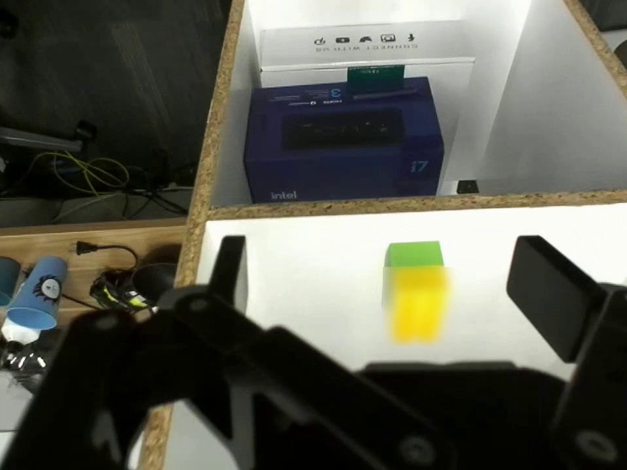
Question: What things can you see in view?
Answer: A yellow block, a green block, a blue Intel box, a white box, blue cups, some cables and the black gripper.

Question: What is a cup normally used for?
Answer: It's normally used for holding drinks.

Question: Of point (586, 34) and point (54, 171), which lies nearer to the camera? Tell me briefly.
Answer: Closer: point (586, 34)

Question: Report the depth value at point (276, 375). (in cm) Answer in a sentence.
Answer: It's roughly 8.5 cm from the lens.

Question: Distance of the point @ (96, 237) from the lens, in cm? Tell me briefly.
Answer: Approximately 93.0 cm.

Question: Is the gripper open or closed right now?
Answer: It's open, with its two black fingers spread wide apart.

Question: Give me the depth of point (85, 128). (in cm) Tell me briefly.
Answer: Approximately 153.6 cm.

